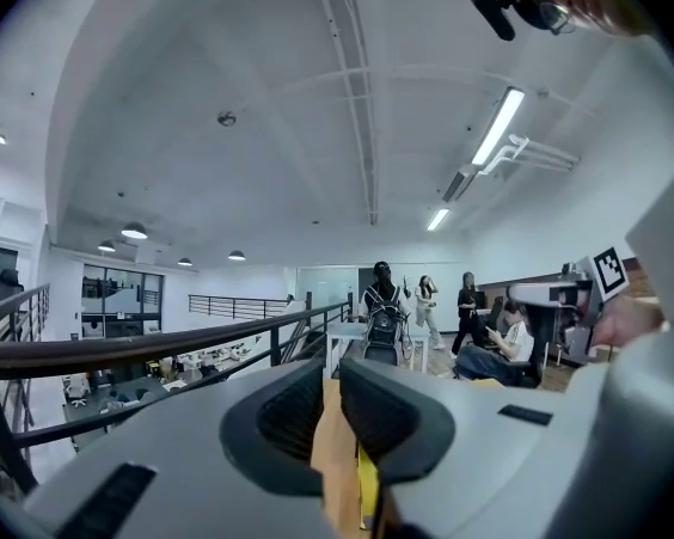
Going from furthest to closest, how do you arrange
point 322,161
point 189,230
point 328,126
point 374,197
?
1. point 189,230
2. point 374,197
3. point 322,161
4. point 328,126

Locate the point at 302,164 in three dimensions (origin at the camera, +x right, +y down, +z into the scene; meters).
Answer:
(-0.617, -1.977, 3.062)

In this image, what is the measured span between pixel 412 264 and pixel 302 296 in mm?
3796

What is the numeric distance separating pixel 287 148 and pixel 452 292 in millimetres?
5553

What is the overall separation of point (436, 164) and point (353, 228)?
3.306m

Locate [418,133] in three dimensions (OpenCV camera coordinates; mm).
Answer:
(1234, -2016, 2197)

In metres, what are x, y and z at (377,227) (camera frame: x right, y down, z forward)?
(1.284, -1.338, 5.643)

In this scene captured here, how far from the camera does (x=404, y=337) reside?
175.1 centimetres

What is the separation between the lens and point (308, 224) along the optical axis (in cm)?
571.5

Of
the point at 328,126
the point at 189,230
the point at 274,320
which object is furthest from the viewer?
the point at 189,230

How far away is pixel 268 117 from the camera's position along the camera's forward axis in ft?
6.585

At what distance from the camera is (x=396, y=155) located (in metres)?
2.755

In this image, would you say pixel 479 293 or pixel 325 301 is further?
pixel 325 301

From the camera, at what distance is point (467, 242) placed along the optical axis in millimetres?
4971

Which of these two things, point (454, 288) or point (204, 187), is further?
point (454, 288)

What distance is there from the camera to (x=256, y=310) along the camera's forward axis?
19.657 feet

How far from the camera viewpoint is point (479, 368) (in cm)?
128.6

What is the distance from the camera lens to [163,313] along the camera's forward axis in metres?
5.043

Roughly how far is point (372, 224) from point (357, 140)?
3.390 metres

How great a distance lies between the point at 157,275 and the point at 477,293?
1063.2 cm

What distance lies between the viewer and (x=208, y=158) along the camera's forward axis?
2527 millimetres

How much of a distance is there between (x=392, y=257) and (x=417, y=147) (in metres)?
3.368
